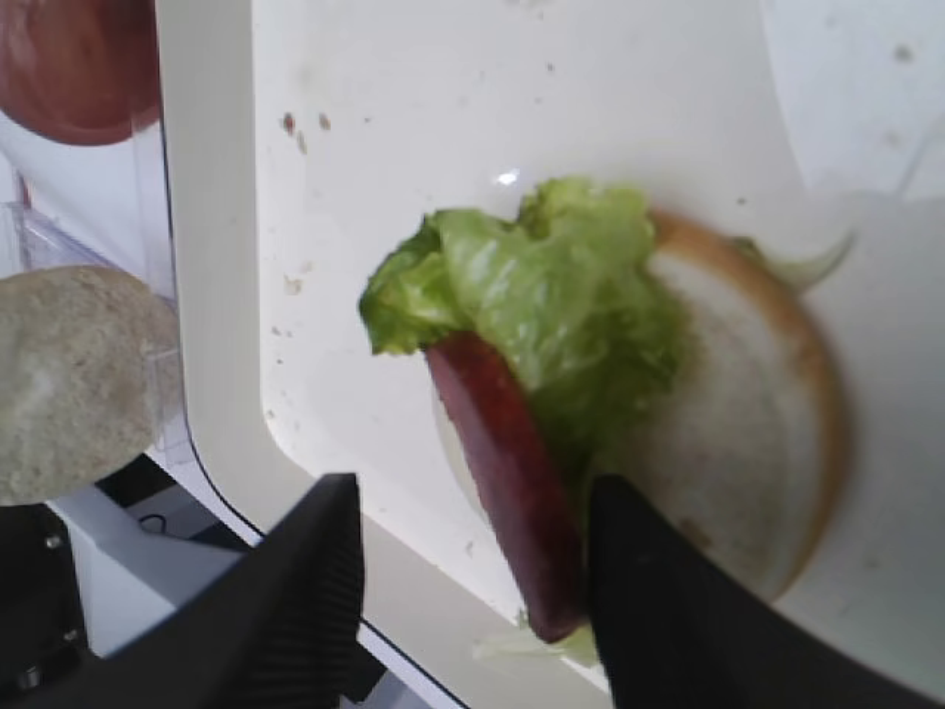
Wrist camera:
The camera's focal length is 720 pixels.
Prompt: What is the forward (approach-axis) distance from the jaw tips to the frilly light green lettuce leaf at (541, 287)?
Response: In the gripper's forward direction, the gap from the tips to the frilly light green lettuce leaf measures 0.5 in.

Prompt: What's the lateral misalignment of the dark red strip relative to the jaws?
Response: Seen from the wrist camera, the dark red strip is offset from the fingertips by 0.2 in right.

Prompt: Shift needed to aim at the frilly light green lettuce leaf, excluding any forward motion?
Response: You point straight at the frilly light green lettuce leaf after moving 0.4 in right and 1.5 in up.

